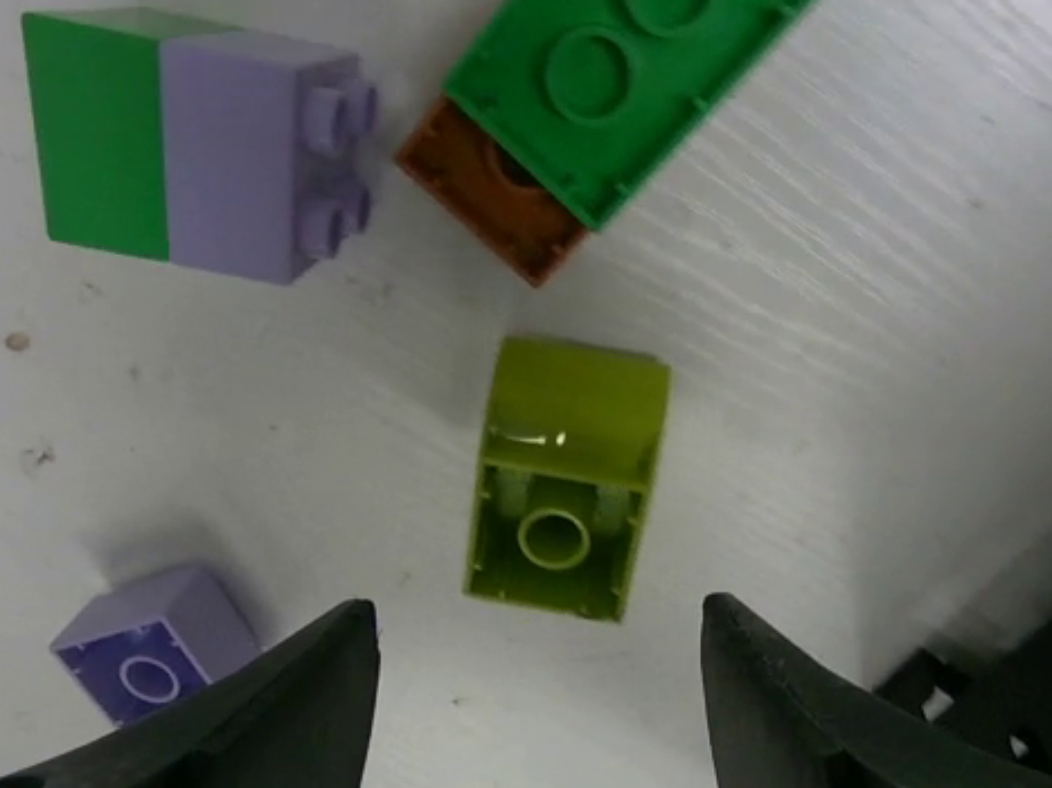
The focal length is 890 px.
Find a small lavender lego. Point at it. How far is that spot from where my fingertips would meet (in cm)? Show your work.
Where the fingertips would meet: pixel (538, 614), depth ~ 14.9 cm
Small lavender lego: pixel (152, 640), depth ~ 19.1 cm
Forward = object depth - fingertip depth = 19.1 - 14.9 = 4.2 cm
Right of the fingertips ~ -8.5 cm
Down from the fingertips ~ 1.1 cm
Total distance = sqrt(forward**2 + right**2 + down**2) = sqrt(4.2**2 + (-8.5)**2 + 1.1**2) = 9.5 cm
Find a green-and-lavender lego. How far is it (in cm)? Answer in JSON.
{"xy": [194, 138], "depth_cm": 12.5}
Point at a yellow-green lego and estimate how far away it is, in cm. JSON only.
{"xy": [566, 478], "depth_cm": 15.6}
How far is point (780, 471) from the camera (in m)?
0.179
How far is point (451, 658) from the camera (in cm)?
21.2
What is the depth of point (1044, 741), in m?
0.154
